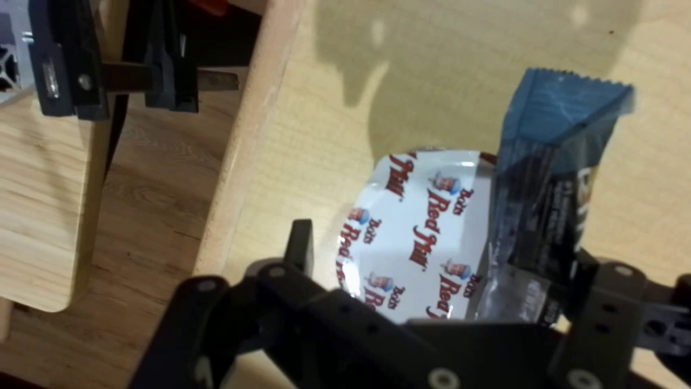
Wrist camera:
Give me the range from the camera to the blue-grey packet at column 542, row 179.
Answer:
The camera is 12 cm from the blue-grey packet at column 542, row 179.
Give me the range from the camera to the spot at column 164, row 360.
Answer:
The camera is 8 cm from the spot at column 164, row 360.
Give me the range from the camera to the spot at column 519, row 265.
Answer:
The camera is 13 cm from the spot at column 519, row 265.
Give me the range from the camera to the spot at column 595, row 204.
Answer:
The camera is 24 cm from the spot at column 595, row 204.
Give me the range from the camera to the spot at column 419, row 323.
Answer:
The camera is 10 cm from the spot at column 419, row 323.
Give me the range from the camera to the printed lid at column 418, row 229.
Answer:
The camera is 16 cm from the printed lid at column 418, row 229.
